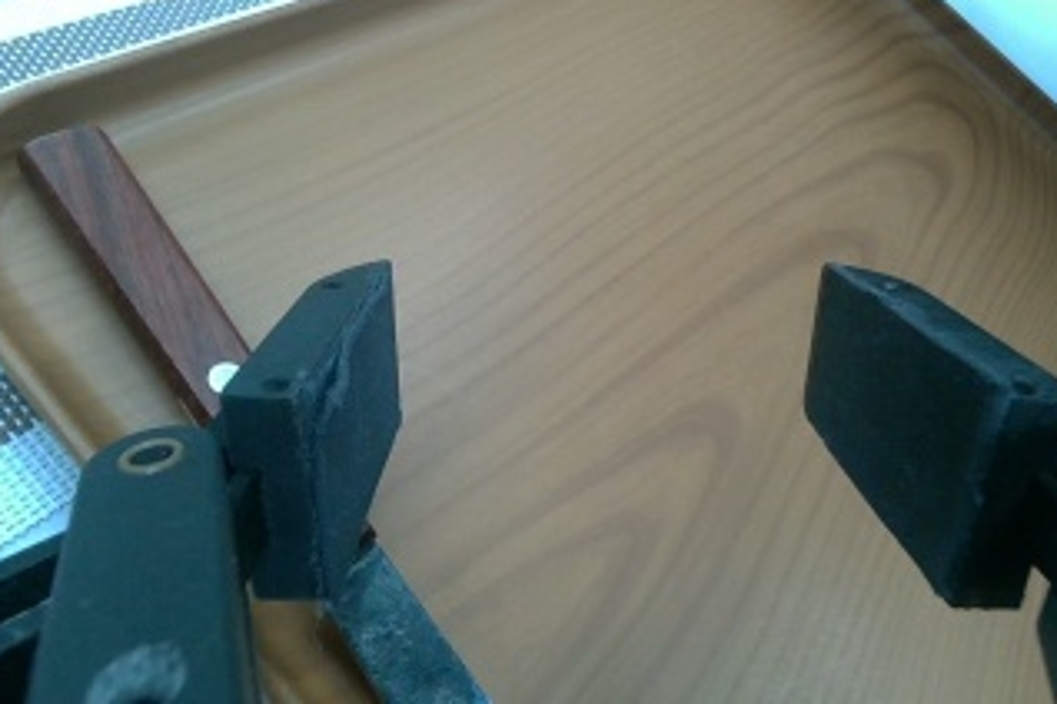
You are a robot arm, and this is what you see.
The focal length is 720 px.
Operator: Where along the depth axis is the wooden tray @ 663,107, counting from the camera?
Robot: around 22.8cm
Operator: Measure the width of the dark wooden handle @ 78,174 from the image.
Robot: around 1.3cm
